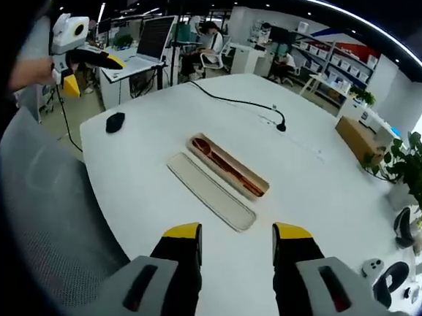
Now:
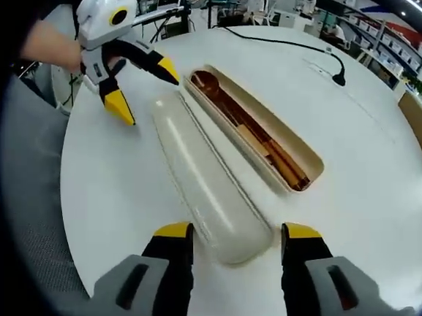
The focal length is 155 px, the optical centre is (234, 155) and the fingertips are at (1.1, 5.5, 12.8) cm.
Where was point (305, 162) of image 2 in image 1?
[260, 185]
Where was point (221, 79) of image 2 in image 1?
[211, 145]
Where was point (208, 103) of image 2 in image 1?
[207, 160]
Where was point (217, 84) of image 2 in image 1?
[209, 148]
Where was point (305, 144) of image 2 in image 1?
[259, 177]
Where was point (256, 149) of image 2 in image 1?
[237, 182]
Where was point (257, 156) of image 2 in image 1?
[239, 186]
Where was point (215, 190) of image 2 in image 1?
[223, 203]
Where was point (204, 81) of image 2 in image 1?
[201, 145]
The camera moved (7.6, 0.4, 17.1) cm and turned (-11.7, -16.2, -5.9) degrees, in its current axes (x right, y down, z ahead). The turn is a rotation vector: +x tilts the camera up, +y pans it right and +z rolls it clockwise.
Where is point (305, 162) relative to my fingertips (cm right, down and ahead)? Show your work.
Same point in image 1: (260, 185)
Lens distortion: small
Without the rotation = (260, 185) rotated by (11.7, 16.2, 5.9) degrees = (306, 159)
Shift in y = 159 − 162 = -3 px, too small to triangulate
Depth ≈ 14.4 cm
Right of the camera ≈ 7.1 cm
Down from the camera ≈ 0.7 cm
From the fingertips = (right, down, depth) − fingertips = (7.1, 0.7, 14.4) − (1.1, 5.5, 12.8) = (6.0, -4.8, 1.6) cm
Between the fingers? no
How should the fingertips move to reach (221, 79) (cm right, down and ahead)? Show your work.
Same point in image 1: (211, 145)
Lens distortion: small
Without the rotation = (211, 145) rotated by (11.7, 16.2, 5.9) degrees = (258, 112)
Shift in x = 258 − 221 = 37 px
Pixels from centre = 258 − 234 = 24 px
Depth = (focal length × move right − pixels from centre × move ahead) ÷ shift = (155 × 7.6 − 24 × 17.1) ÷ 37 = (1178 − 410.4) ÷ 37 = 767.6 ÷ 37 = 20.7 cm
Right of the camera ≈ -2.0 cm
Down from the camera ≈ -11.0 cm
From the fingertips = (right, down, depth) − fingertips = (-2.0, -11.0, 20.7) − (1.1, 5.5, 12.8) = (-3.1, -16.5, 7.9) cm
Between the fingers? no
